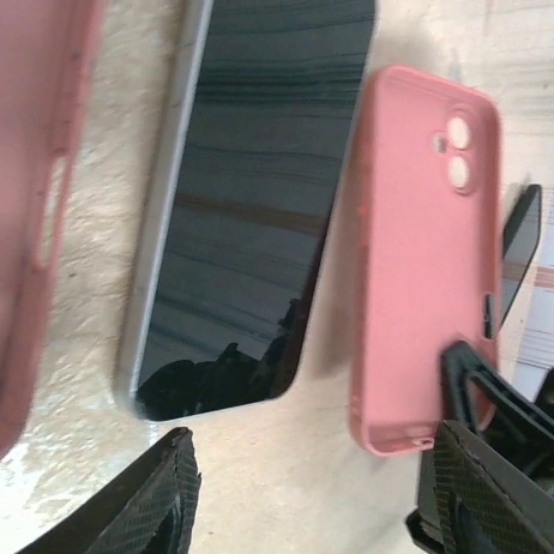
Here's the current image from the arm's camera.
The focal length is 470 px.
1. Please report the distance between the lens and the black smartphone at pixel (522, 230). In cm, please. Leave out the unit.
41.4
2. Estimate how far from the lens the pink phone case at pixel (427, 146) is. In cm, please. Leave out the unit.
19.3
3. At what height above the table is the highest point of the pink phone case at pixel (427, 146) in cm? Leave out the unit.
4.8
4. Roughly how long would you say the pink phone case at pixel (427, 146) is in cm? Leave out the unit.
15.2
